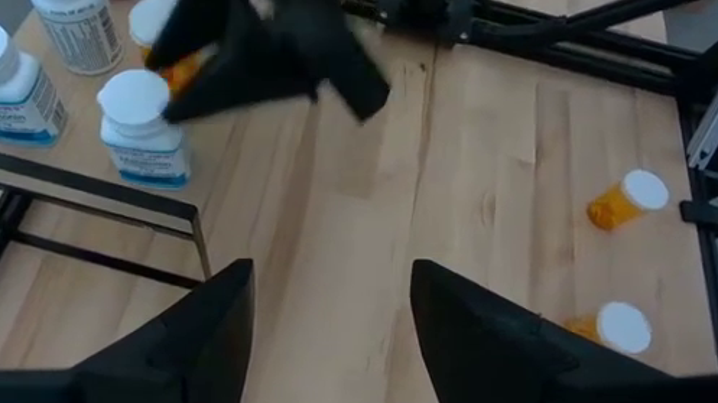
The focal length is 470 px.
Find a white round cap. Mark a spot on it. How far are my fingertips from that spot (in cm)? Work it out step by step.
Where the fingertips would meet: pixel (341, 285), depth ≈ 11.0 cm
White round cap: pixel (623, 328), depth ≈ 41.2 cm
Ahead = object depth − fingertip depth = 41.2 − 11.0 = 30.2 cm
Right of the fingertips ≈ 28.0 cm
Down from the fingertips ≈ 9.2 cm
Straight-line distance = √(ahead² + right² + down²) = √(30.2² + 28.0² + 9.2²) = 42.2 cm
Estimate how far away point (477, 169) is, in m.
0.548
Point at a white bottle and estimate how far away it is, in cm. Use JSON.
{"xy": [0, 84], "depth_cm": 28.1}
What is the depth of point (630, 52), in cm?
64.0
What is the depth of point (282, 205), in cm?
50.1
